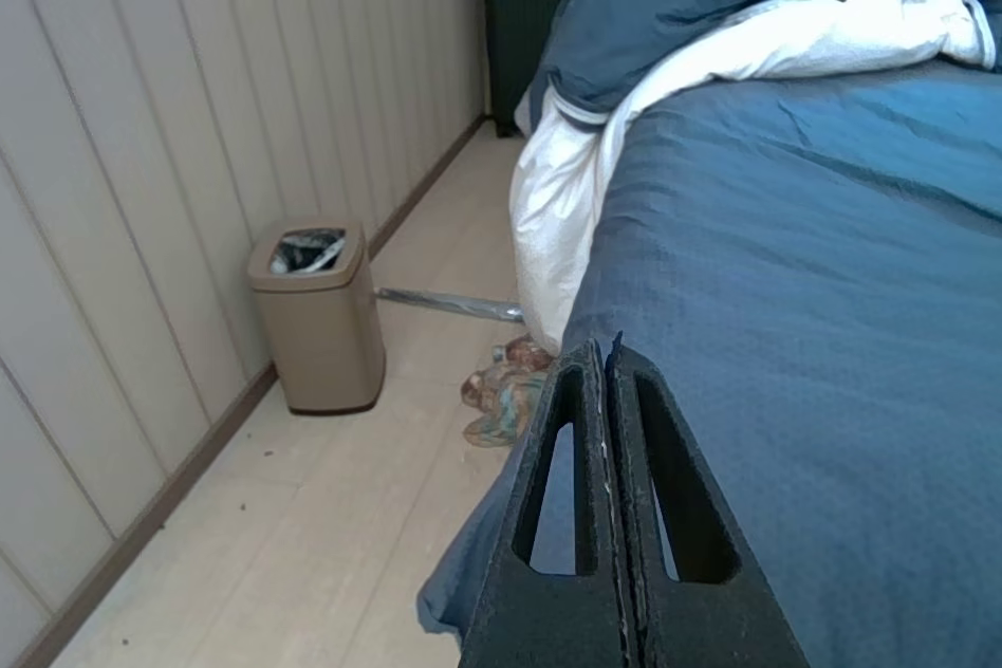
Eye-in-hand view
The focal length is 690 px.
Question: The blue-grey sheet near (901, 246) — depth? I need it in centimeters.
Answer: I'd say 50.8 centimeters.

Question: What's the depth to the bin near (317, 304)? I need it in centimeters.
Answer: The bin near (317, 304) sits about 96.6 centimeters away.

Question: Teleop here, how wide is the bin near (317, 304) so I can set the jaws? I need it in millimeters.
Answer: About 159 millimeters.

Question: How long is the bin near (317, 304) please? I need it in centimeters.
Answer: Somewhere around 30.4 centimeters.

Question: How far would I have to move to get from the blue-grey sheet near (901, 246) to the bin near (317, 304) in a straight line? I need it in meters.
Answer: Just about 0.735 meters.

